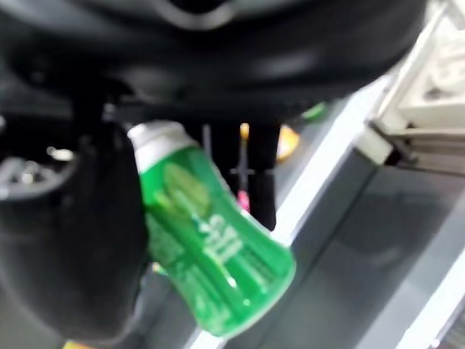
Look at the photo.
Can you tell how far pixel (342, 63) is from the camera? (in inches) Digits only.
2.2

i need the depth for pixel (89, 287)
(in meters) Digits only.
0.061

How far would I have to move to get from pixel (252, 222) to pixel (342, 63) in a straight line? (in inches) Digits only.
2.4

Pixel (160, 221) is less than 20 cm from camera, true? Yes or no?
yes

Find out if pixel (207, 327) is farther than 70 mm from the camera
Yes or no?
yes

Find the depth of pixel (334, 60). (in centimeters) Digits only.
5.6

